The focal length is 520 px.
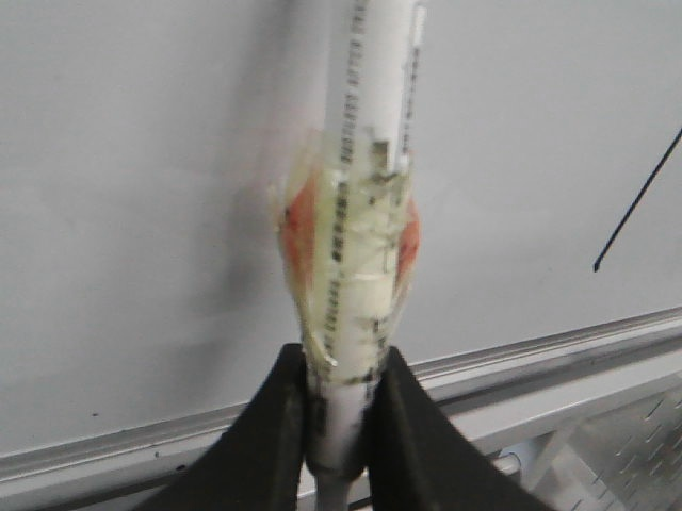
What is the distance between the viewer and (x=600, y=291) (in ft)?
0.701

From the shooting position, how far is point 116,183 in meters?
0.101

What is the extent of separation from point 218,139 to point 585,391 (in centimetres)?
24.6

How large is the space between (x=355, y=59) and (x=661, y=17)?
10.7 cm

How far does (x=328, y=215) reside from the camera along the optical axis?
0.286 feet

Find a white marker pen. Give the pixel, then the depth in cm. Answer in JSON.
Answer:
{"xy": [369, 159], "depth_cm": 8.1}

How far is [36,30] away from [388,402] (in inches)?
3.21

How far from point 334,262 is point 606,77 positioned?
0.332 feet

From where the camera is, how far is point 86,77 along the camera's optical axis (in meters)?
0.088

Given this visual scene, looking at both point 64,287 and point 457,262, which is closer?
point 64,287

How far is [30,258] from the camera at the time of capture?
0.102 metres

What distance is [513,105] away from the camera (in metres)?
0.134

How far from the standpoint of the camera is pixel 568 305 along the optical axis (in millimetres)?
209

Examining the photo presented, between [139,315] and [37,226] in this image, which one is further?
[139,315]

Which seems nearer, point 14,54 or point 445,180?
point 14,54

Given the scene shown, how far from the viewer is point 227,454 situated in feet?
0.237

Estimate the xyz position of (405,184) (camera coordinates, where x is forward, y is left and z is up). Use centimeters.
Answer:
(8.6, -1.0, 0.8)

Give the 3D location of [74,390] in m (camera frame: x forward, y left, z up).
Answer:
(0.125, 0.063, -0.037)
